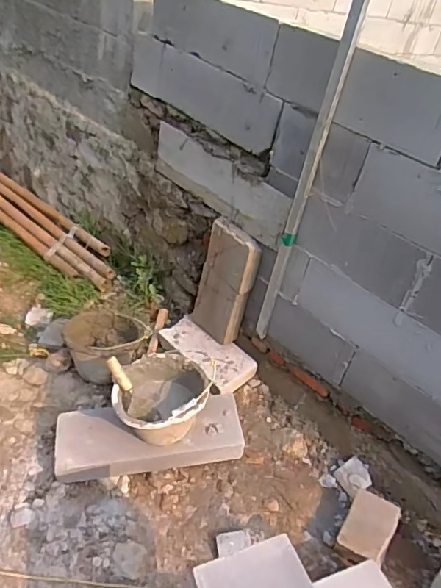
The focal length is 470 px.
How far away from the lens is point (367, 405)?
153.0 centimetres

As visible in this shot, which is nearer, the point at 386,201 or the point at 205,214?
the point at 386,201

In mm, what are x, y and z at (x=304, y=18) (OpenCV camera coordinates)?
(428, -1403, 2392)

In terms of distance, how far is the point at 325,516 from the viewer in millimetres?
1470

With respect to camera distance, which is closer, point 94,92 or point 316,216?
point 316,216

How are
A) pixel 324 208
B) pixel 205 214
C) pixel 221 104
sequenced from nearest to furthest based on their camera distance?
pixel 324 208
pixel 221 104
pixel 205 214

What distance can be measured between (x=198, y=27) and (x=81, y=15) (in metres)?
0.72

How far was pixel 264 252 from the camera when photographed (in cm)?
163.8

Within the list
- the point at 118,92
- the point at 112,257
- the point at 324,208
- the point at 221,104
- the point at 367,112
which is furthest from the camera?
the point at 112,257

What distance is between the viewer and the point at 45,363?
1815mm

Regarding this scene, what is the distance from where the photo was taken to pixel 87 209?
2.33m

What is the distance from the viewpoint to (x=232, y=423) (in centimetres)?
152.8

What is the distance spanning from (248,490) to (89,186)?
1.54m

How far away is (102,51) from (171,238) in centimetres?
83.8

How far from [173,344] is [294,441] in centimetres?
57.7

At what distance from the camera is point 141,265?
2056mm

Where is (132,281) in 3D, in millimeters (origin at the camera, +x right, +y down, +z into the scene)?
(-400, -55, 2141)

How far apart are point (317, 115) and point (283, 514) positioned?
1195 millimetres

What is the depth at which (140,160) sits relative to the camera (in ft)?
6.43

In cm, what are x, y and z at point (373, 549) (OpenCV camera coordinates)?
(43.2, 72.0, 132.7)

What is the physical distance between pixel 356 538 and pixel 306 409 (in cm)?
46.6

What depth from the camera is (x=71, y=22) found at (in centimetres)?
206.3

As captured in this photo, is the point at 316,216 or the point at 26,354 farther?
the point at 26,354
